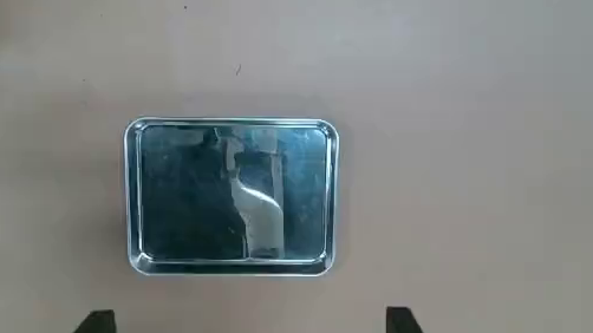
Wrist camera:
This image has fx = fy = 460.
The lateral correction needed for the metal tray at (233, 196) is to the left.
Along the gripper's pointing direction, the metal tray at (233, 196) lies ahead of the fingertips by 42.8 cm.
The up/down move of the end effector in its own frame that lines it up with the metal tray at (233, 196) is 5.4 cm down.
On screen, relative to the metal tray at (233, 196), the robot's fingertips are lower.
